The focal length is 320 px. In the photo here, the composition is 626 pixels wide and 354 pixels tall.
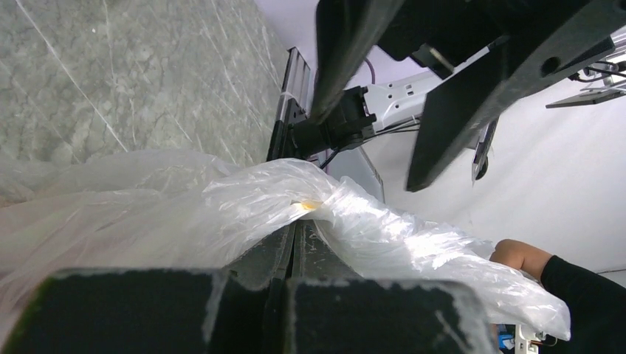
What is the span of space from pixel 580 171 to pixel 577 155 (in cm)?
8.4

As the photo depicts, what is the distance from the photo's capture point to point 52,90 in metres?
0.240

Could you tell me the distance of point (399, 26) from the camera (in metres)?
0.175

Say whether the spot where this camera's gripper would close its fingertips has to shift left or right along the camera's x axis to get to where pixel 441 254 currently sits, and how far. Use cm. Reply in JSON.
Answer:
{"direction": "right", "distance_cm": 5.6}

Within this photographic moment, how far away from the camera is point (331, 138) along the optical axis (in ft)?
1.714

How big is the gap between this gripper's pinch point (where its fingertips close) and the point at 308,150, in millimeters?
407

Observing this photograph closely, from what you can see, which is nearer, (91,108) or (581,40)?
(581,40)

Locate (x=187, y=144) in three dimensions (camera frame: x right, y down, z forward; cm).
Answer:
(-13.6, -3.8, 34.7)

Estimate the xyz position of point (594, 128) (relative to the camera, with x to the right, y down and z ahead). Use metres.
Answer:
(1.007, -0.180, 1.123)

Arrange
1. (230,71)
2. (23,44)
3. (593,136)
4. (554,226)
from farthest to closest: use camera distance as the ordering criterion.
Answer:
(554,226) → (593,136) → (230,71) → (23,44)

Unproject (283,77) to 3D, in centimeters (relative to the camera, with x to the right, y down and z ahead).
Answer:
(-5.6, -20.1, 63.3)

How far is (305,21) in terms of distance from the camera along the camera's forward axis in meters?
0.685

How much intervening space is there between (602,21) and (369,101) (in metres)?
0.361

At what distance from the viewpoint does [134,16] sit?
33.5 centimetres

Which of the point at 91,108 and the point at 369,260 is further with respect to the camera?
the point at 91,108

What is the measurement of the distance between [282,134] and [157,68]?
0.236 metres

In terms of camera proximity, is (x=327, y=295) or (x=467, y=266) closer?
(x=327, y=295)

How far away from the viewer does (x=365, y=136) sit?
1.664 ft

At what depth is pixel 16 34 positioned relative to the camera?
230 mm

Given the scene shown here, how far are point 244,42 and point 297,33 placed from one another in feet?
0.687

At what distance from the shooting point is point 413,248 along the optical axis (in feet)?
0.383

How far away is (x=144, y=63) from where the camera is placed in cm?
32.7

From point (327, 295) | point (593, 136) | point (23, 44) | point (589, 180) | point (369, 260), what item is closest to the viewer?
point (327, 295)

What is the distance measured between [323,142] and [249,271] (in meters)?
0.467

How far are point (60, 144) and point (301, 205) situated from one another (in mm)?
221

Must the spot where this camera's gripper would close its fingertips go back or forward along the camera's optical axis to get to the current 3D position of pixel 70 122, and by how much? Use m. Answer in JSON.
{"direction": "forward", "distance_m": 0.095}

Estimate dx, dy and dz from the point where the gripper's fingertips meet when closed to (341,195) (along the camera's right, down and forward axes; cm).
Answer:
(1.7, -1.2, -3.4)
